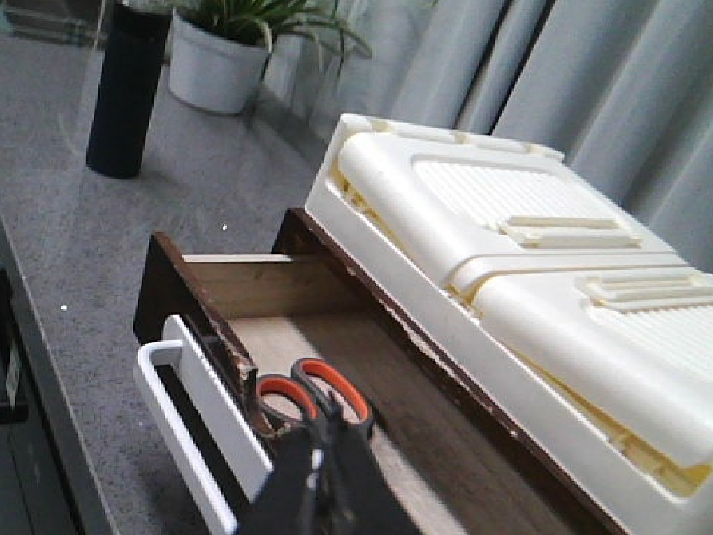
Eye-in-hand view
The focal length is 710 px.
<question>Looking at this photo, what's the depth of pixel (274, 395) in cm? Use a full sentence.</question>
<answer>From where the picture was taken, pixel (274, 395) is about 44.6 centimetres away.</answer>
<question>Looking at this photo, what's the depth of pixel (368, 134) in cm? Use a full sentence.</question>
<answer>From where the picture was taken, pixel (368, 134) is about 48.0 centimetres away.</answer>
<question>Looking at this photo, what's the depth of pixel (198, 419) in cm? Use a full sentence.</question>
<answer>From where the picture was taken, pixel (198, 419) is about 38.9 centimetres away.</answer>
<question>Looking at this photo, what's the depth of pixel (63, 370) in cm? Use a full sentence.</question>
<answer>From where the picture was taken, pixel (63, 370) is about 58.0 centimetres away.</answer>
<question>Looking at this photo, what's the depth of pixel (286, 412) in cm? Use a full sentence.</question>
<answer>From where the picture was taken, pixel (286, 412) is about 43.3 centimetres away.</answer>
<question>Looking at this photo, what's the depth of pixel (366, 270) in cm? Use a full sentence.</question>
<answer>From where the picture was taken, pixel (366, 270) is about 45.0 centimetres away.</answer>
<question>Distance of pixel (434, 18) from the lens in cm? Use a full sentence.</question>
<answer>From where the picture was taken, pixel (434, 18) is about 115.9 centimetres away.</answer>
<question>Kindly provide the distance between pixel (274, 395) and pixel (366, 270). Measure in cm. Tell me briefly.</question>
<answer>Straight-line distance, pixel (274, 395) to pixel (366, 270): 9.7 centimetres.</answer>
